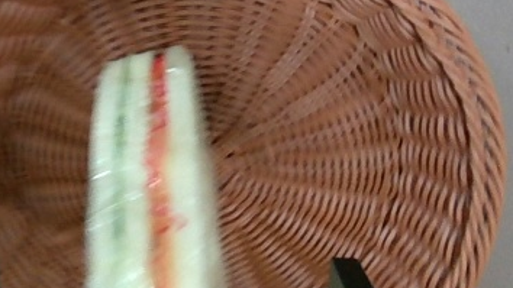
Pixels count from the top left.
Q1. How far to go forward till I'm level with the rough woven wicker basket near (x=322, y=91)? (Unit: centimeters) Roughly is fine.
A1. It's 14 cm.

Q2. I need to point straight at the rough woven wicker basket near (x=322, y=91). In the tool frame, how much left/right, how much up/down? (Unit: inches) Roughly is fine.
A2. Shift 3 in right and 1 in up.

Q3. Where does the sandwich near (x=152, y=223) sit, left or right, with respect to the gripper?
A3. I'm going with left.

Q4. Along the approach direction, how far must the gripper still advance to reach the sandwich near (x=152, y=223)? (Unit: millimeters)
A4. Approx. 72 mm.

